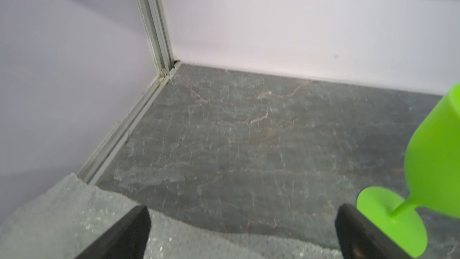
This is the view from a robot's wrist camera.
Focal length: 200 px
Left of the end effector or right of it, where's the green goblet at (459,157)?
right
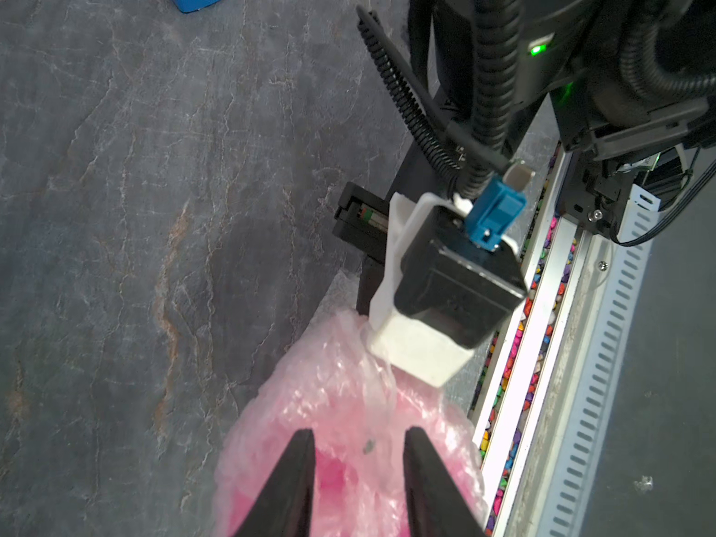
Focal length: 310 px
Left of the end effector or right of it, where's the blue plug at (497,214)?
right
